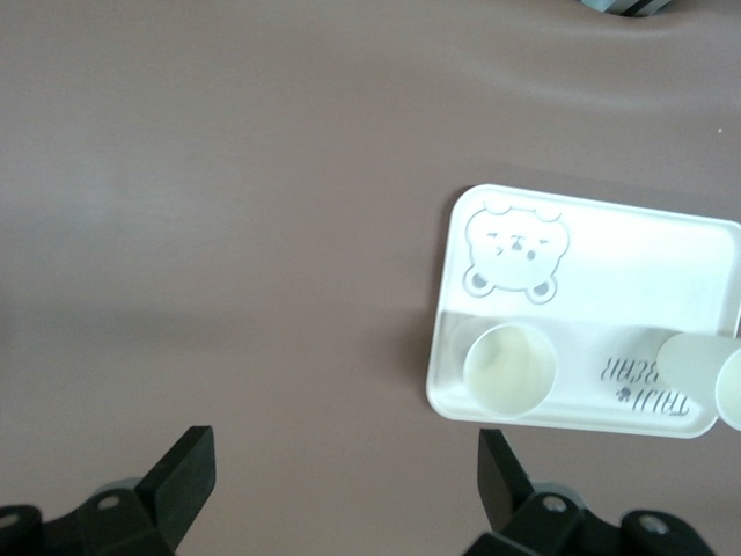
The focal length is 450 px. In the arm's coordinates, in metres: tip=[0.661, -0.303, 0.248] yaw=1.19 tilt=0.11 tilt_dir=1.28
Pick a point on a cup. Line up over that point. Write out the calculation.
Cup: at (511, 365)
Going straight down, the gripper lands at: (334, 329)
Error right in the image ≈ 0.161 m
Error up in the image ≈ -0.036 m
Image right, in the arm's axes = (cos(yaw), sin(yaw)) = (cos(1.19), sin(1.19)) = (0.372, 0.928)
Image up, in the arm's axes = (-sin(yaw), cos(yaw)) = (-0.928, 0.372)
Move = error right × image right + error up × image up = 0.161 × (0.372, 0.928) + (-0.036) × (-0.928, 0.372) = (0.093, 0.136) m
Target = tip + move = (0.661, -0.303) + (0.093, 0.136) = (0.754, -0.167) m
Length of the move = √(0.093² + 0.136²) = 0.165 m
Lined up to begin with (within 0.02 m)? 0.165 ≥ 0.02, so no
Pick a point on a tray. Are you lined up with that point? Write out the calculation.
Tray: at (610, 278)
Going straight down, the gripper lands at: (334, 329)
Error right in the image ≈ 0.269 m
Error up in the image ≈ 0.041 m
Image right, in the arm's axes = (cos(yaw), sin(yaw)) = (cos(1.19), sin(1.19)) = (0.372, 0.928)
Image up, in the arm's axes = (-sin(yaw), cos(yaw)) = (-0.928, 0.372)
Move = error right × image right + error up × image up = 0.269 × (0.372, 0.928) + 0.041 × (-0.928, 0.372) = (0.062, 0.265) m
Target = tip + move = (0.661, -0.303) + (0.062, 0.265) = (0.723, -0.038) m
Length of the move = √(0.062² + 0.265²) = 0.272 m
Lined up (within 0.02 m)? 0.272 ≥ 0.02, so no
